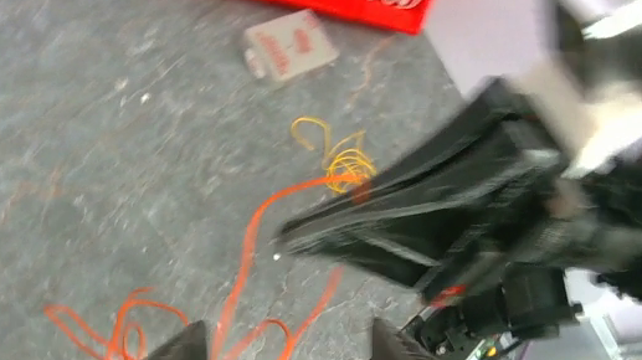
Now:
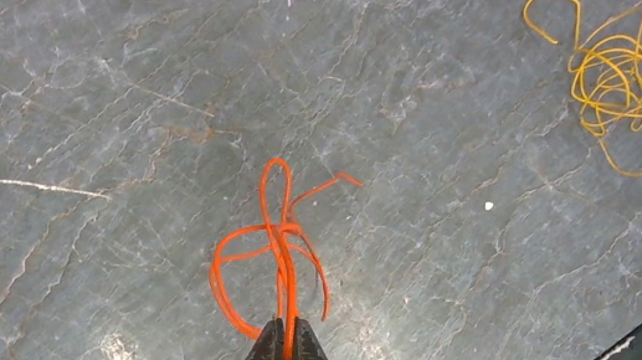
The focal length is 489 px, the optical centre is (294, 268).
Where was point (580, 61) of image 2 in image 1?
[329, 163]
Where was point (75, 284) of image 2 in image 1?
out of view
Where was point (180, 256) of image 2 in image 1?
[25, 288]
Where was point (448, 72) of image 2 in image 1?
[242, 163]
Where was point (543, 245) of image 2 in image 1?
[316, 286]
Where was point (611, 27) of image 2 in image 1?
[347, 144]
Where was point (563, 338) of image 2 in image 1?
[336, 354]
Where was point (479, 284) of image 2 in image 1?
[273, 314]
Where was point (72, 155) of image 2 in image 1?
out of view
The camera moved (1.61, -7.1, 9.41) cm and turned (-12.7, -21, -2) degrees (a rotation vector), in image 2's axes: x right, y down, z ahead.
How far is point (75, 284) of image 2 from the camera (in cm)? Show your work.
Match in image 1: out of view, so can't triangulate
Estimated depth ≈ 31.3 cm
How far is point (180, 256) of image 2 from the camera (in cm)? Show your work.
Match in image 1: (25, 288)
Lens distortion: small
Without the rotation = (25, 288) rotated by (12.7, 21, 2) degrees = (226, 176)
Shift in y = 176 - 256 = -80 px
Pixels from centre = 176 - 268 = -92 px
Depth = (focal length * move down - pixels from centre * move ahead) / shift = (489 * (-7.1) - (-92) * 9.41) / (-80) = (-3471.9 - (-865.72)) / (-80) = -2606.18 / (-80) = 32.6 cm
